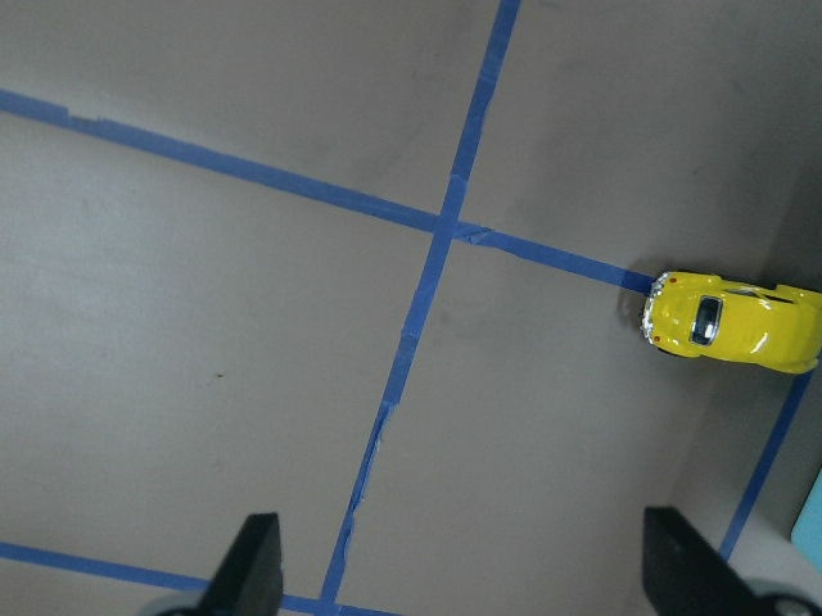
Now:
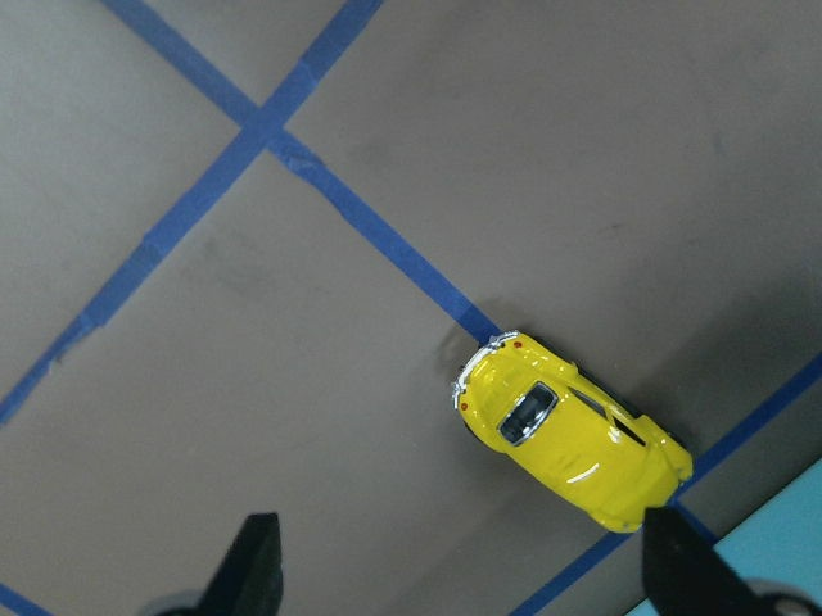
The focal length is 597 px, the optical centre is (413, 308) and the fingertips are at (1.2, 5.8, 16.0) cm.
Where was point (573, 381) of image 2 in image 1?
[722, 285]
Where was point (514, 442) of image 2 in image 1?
[705, 343]
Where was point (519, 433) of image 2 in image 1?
[705, 337]
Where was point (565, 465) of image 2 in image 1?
[749, 340]
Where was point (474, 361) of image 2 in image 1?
[649, 305]
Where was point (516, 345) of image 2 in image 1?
[672, 281]
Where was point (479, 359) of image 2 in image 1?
[652, 303]
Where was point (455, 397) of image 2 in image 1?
[647, 335]
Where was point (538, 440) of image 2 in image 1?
[722, 334]
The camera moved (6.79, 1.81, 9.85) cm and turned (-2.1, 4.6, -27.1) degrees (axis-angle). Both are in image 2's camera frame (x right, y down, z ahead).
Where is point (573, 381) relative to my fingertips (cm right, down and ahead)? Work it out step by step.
Same point in image 1: (722, 285)
Lens distortion: small
Without the rotation = (722, 285) rotated by (2.1, -4.6, 27.1) degrees = (647, 392)
Disparity in x = 647 − 573 = 74 px
Pixels from centre = 647 − 413 = 234 px
Depth = (focal length × move right − pixels from centre × move ahead) ÷ disparity = (597 × 6.79 − 234 × 9.85) ÷ 74 = (4053.63 − 2304.9) ÷ 74 = 1748.73 ÷ 74 = 23.6 cm
Right of the camera = (x − centre x) × depth ÷ focal length = (573 − 413) × 23.6 ÷ 597 = 6.3 cm
Down from the camera = (y − centre y) × depth ÷ focal length = (381 − 308) × 23.6 ÷ 597 = 2.9 cm
Offset = (right, down, depth) − fingertips = (6.3, 2.9, 23.6) − (1.2, 5.8, 16.0) = (5.1, -2.9, 7.6) cm
If I closed now, would that point be between the fingertips? no
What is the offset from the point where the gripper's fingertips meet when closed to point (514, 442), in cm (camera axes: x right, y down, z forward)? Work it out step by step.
Same point in image 1: (705, 343)
Lens distortion: small
Without the rotation = (705, 343) rotated by (2.1, -4.6, 27.1) degrees = (607, 434)
Disparity in x = 607 − 514 = 93 px
Pixels from centre = 607 − 413 = 194 px
Depth = (focal length × move right − pixels from centre × move ahead) ÷ disparity = (597 × 6.79 − 194 × 9.85) ÷ 93 = (4053.63 − 1910.9) ÷ 93 = 2142.73 ÷ 93 = 23.0 cm
Right of the camera = (x − centre x) × depth ÷ focal length = (514 − 413) × 23.0 ÷ 597 = 3.9 cm
Down from the camera = (y − centre y) × depth ÷ focal length = (442 − 308) × 23.0 ÷ 597 = 5.2 cm
Offset = (right, down, depth) − fingertips = (3.9, 5.2, 23.0) − (1.2, 5.8, 16.0) = (2.7, -0.6, 7.0) cm
If I closed now, would that point be between the fingertips? no
